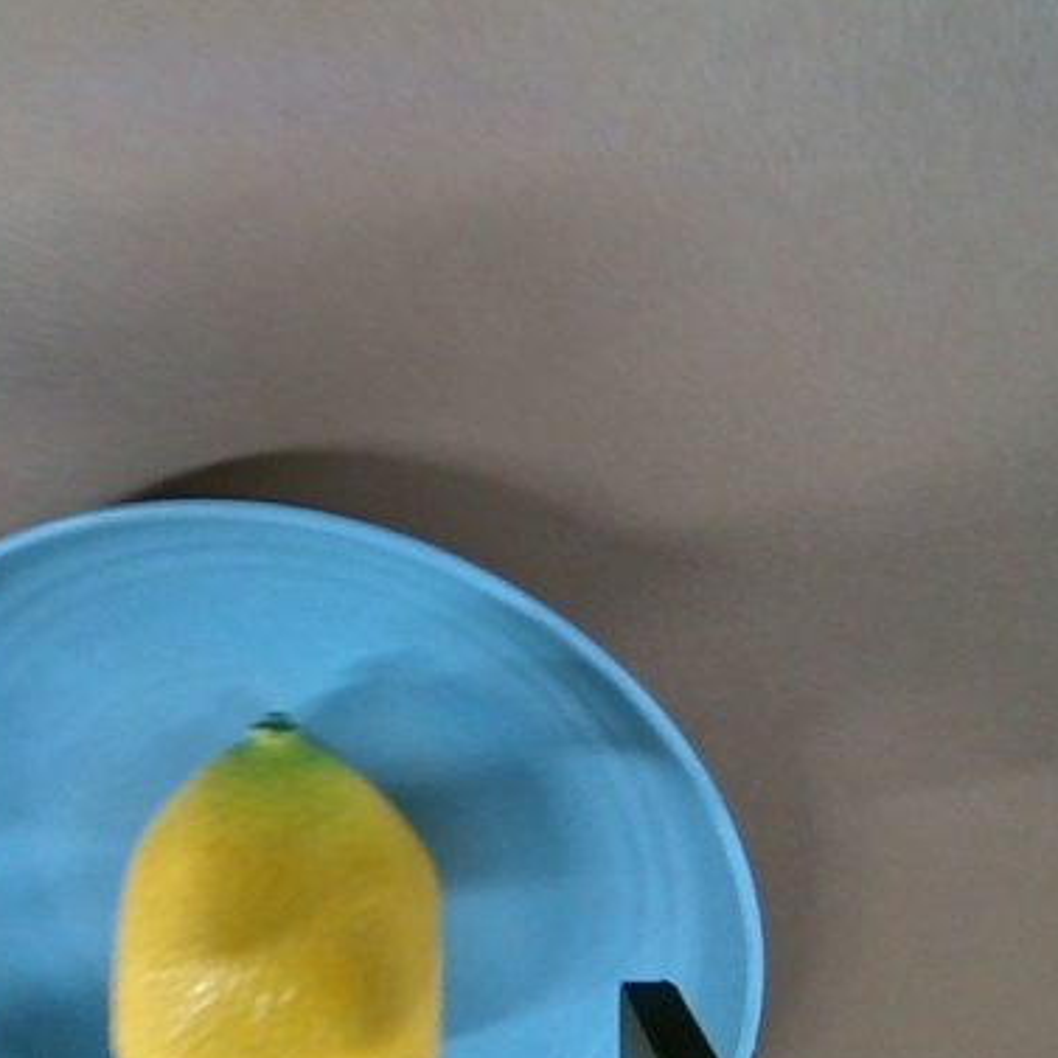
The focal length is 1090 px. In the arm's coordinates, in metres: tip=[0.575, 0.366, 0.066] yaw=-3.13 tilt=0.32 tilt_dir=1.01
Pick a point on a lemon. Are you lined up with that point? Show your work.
Lemon: pixel (276, 963)
Where the gripper would land: (320, 945)
Gap right in the picture ≈ -0.007 m
Gap up in the picture ≈ -0.002 m
Picture right, in the arm's axes = (cos(yaw), sin(yaw)) = (cos(-3.13), sin(-3.13)) = (-1.000, -0.012)
Picture up, in the arm's axes = (-sin(yaw), cos(yaw)) = (0.012, -1.000)
Move = gap right · picture right + gap up · picture up = -0.007 · (-1.000, -0.012) + (-0.002) · (0.012, -1.000) = (0.007, 0.002) m
Goal = tip + move = (0.575, 0.366) + (0.007, 0.002) = (0.582, 0.368) m
Length of the move = √(0.007² + 0.002²) = 0.007 m
Lined up (within 0.02 m)? 0.007 < 0.02, so yes
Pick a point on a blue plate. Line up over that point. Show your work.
Blue plate: pixel (4, 733)
Where the gripper would land: (320, 945)
Gap right in the picture ≈ -0.077 m
Gap up in the picture ≈ 0.008 m
Picture right, in the arm's axes = (cos(yaw), sin(yaw)) = (cos(-3.13), sin(-3.13)) = (-1.000, -0.012)
Picture up, in the arm's axes = (-sin(yaw), cos(yaw)) = (0.012, -1.000)
Move = gap right · picture right + gap up · picture up = -0.077 · (-1.000, -0.012) + 0.008 · (0.012, -1.000) = (0.077, -0.007) m
Goal = tip + move = (0.575, 0.366) + (0.077, -0.007) = (0.652, 0.359) m
Length of the move = √(0.077² + (-0.007)²) = 0.077 m
Already lined up (within 0.02 m)? 0.077 ≥ 0.02, so no
